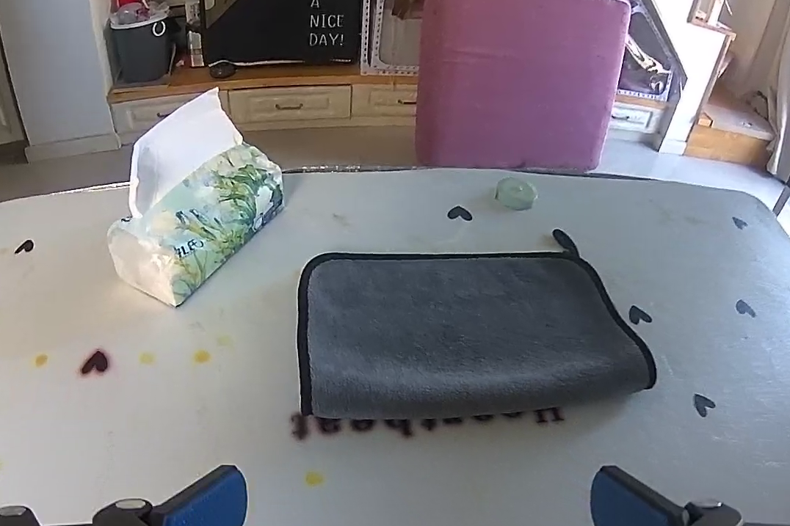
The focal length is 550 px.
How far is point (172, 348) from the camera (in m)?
0.441
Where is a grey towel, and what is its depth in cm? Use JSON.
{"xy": [397, 337], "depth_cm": 46.0}
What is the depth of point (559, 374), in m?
0.439
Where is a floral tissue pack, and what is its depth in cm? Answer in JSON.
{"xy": [185, 224], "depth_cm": 44.5}
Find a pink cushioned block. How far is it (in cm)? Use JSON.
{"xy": [520, 62], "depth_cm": 169.4}
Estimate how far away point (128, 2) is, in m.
1.614
